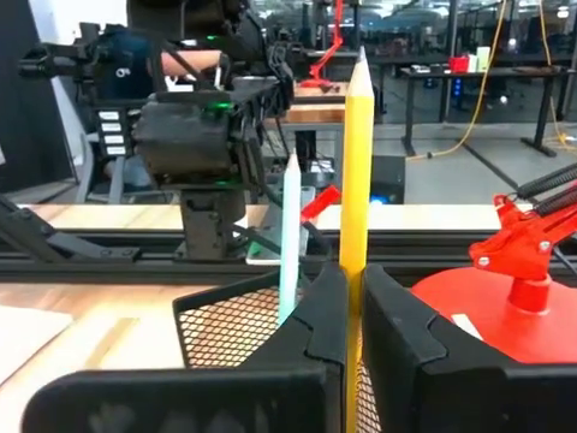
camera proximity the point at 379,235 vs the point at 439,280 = point at 439,280
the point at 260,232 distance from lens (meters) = 0.377
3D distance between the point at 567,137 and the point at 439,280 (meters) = 4.286
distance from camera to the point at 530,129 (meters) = 3.817
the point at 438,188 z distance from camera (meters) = 2.711
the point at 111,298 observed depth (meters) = 0.335
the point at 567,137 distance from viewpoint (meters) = 3.559
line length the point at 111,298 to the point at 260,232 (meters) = 0.137
